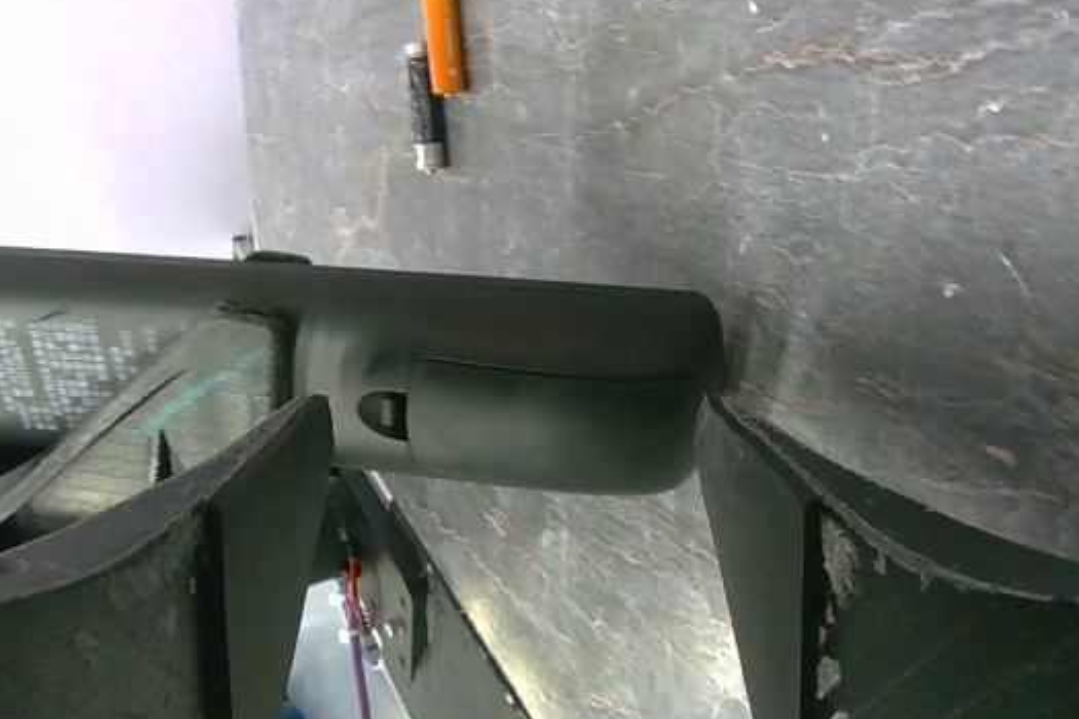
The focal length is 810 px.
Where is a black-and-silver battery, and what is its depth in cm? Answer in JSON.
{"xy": [428, 107], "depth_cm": 26.8}
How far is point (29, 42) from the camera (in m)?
0.524
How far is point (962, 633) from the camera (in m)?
0.063
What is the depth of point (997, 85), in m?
0.111
